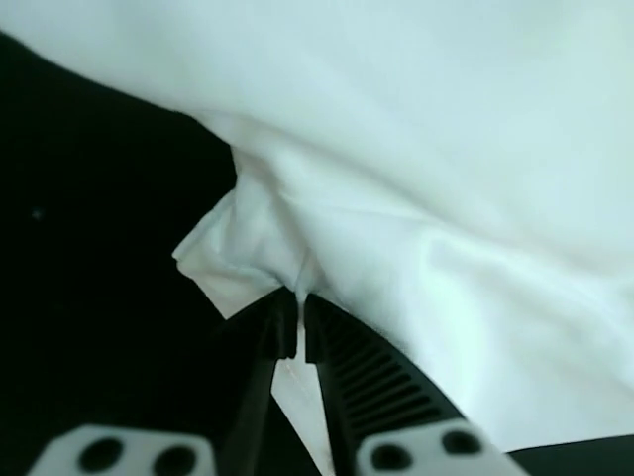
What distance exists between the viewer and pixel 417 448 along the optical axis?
0.08 meters

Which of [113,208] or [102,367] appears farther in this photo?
[102,367]

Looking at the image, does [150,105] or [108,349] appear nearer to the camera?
[150,105]

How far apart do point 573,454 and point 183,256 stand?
0.518ft

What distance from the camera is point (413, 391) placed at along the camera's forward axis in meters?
0.10

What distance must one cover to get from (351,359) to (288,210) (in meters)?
0.05

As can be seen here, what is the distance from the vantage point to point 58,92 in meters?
0.11

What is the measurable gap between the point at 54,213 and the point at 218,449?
8.1 centimetres

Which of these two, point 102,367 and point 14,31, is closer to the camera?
point 14,31

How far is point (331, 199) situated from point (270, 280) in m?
0.03

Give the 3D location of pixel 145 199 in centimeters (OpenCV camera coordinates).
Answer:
(-4.4, -0.8, 12.0)

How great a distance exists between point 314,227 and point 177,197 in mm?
39

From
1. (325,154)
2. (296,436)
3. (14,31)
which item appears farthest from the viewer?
(296,436)

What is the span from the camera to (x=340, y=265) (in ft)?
0.44

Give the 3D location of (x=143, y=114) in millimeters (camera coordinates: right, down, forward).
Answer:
(-41, -28, 110)

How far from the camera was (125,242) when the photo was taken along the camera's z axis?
0.13 meters

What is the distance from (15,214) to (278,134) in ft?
0.25

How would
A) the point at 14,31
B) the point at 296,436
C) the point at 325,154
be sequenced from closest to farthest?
the point at 14,31, the point at 325,154, the point at 296,436

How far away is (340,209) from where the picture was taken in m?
0.13

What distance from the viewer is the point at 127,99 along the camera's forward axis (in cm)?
11.0

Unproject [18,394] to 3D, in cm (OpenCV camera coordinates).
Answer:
(-10.6, 5.8, 16.2)

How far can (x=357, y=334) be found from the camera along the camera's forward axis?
4.63 inches

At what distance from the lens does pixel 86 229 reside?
0.412ft
